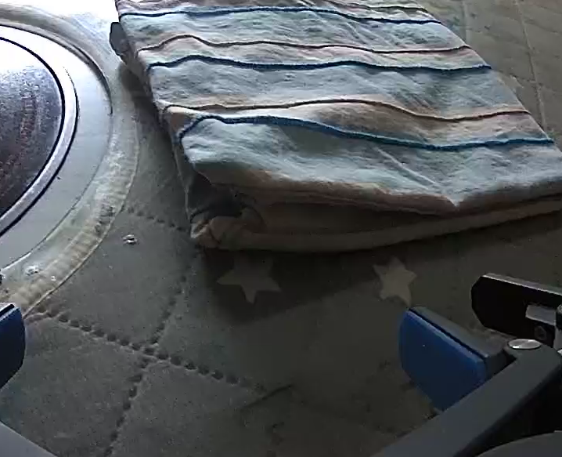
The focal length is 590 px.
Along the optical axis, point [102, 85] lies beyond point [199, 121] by 8 centimeters.
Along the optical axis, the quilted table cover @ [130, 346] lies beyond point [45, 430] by 3 centimeters.
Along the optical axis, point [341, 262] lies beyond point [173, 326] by 3 centimeters.
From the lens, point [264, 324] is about 21 centimeters away.
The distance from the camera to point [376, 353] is 21 centimeters.
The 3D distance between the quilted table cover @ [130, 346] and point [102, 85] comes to 16 centimeters.
